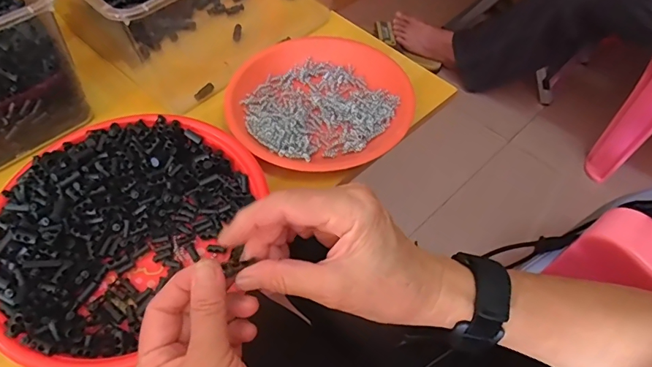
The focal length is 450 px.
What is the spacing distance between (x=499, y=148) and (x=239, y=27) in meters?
0.81

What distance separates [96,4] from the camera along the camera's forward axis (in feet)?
1.22

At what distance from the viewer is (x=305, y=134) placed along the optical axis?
0.46 m

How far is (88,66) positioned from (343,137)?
327mm

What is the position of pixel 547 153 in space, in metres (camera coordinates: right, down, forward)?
(0.557, -0.074, 1.120)

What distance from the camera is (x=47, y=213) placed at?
377 mm

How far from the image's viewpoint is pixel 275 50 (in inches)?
20.28

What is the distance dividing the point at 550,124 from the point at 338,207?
1105 mm

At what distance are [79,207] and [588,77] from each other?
1.33 meters

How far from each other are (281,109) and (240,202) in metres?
0.12

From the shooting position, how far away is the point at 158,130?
1.429 feet

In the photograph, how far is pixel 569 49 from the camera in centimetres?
102.1

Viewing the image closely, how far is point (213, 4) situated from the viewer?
60.4 centimetres

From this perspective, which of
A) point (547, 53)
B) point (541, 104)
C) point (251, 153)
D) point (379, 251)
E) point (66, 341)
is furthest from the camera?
point (541, 104)

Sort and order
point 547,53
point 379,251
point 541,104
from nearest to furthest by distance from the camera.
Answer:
1. point 379,251
2. point 547,53
3. point 541,104

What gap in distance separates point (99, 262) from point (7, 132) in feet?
0.56

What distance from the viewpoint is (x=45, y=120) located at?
0.45m

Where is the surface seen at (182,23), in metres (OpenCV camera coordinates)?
(-0.187, -0.209, 0.581)

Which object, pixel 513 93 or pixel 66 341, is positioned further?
pixel 513 93

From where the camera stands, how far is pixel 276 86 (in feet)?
1.67

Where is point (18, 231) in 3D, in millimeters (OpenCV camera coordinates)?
(-254, 40, 368)

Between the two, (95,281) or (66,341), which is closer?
(66,341)

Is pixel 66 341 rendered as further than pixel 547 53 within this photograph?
No
